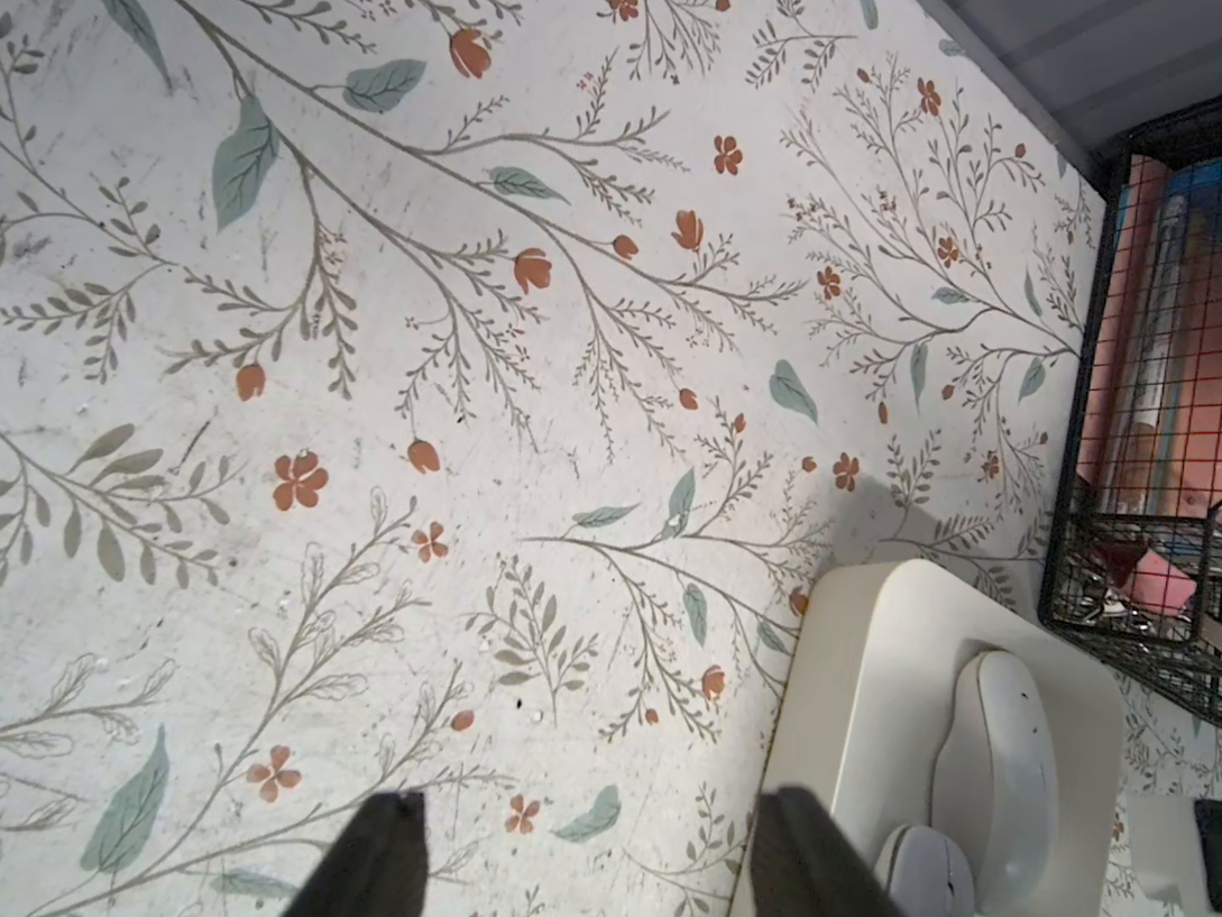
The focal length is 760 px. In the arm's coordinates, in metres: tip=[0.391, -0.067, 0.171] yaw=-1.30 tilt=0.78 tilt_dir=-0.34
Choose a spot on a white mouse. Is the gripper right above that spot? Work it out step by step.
White mouse: pixel (994, 781)
Spot straight below the gripper: (325, 645)
Offset right in the image ≈ 0.282 m
Offset up in the image ≈ -0.073 m
Image right, in the arm's axes = (cos(yaw), sin(yaw)) = (cos(-1.30), sin(-1.30)) = (0.267, -0.964)
Image up, in the arm's axes = (-sin(yaw), cos(yaw)) = (0.964, 0.267)
Move = offset right × image right + offset up × image up = 0.282 × (0.267, -0.964) + (-0.073) × (0.964, 0.267) = (0.005, -0.291) m
Target = tip + move = (0.391, -0.067) + (0.005, -0.291) = (0.396, -0.358) m
Distance to move = √(0.005² + (-0.291)²) = 0.291 m
Lined up (within 0.02 m)? 0.291 ≥ 0.02, so no
